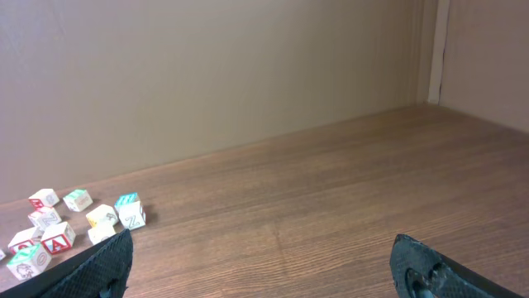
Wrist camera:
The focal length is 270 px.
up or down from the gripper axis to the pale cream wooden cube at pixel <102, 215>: down
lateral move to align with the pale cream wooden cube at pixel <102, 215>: 25.5 centimetres left
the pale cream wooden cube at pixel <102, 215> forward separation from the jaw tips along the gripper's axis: 26.5 centimetres
